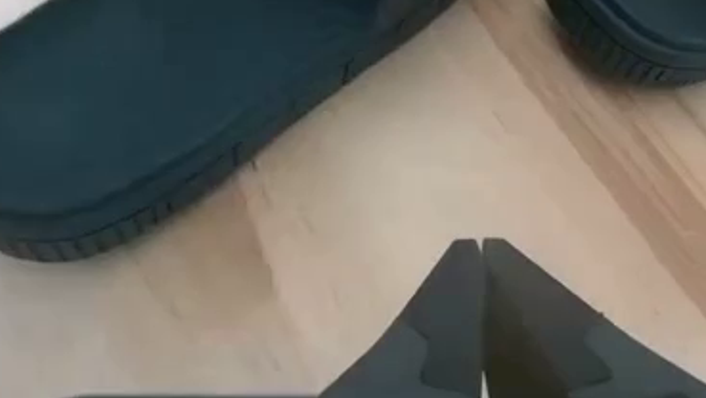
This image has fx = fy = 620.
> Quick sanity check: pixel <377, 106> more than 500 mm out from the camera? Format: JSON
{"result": false}
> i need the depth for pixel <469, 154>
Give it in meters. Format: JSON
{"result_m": 0.206}
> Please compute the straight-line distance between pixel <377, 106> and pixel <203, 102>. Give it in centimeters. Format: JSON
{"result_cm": 5.9}
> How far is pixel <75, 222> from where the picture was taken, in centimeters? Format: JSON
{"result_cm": 17.2}
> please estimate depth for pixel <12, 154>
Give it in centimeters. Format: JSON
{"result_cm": 17.9}
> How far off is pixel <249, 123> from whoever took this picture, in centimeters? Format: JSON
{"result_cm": 18.8}
